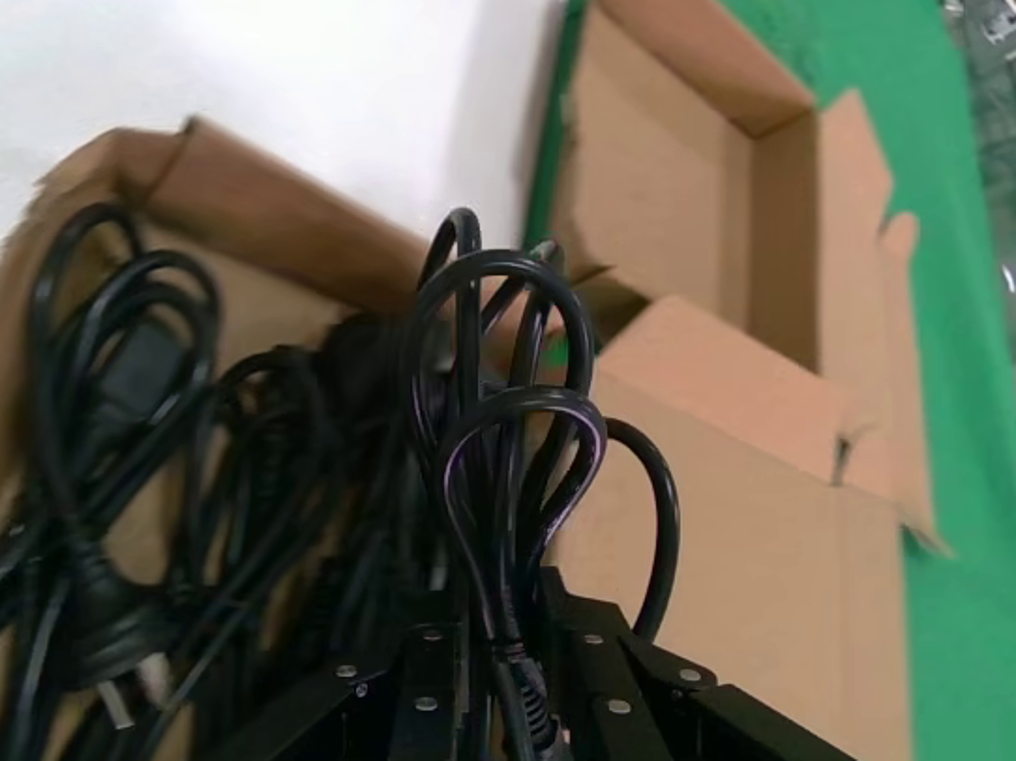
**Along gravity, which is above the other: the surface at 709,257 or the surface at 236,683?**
the surface at 236,683

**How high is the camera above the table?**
approximately 285 mm

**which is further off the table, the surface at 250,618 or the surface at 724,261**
the surface at 250,618

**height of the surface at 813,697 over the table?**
approximately 59 mm

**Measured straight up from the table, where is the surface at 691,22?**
approximately 41 mm

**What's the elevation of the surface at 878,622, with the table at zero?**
approximately 62 mm

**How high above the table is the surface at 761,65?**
approximately 50 mm

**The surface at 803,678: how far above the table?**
approximately 58 mm

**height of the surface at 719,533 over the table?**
approximately 55 mm

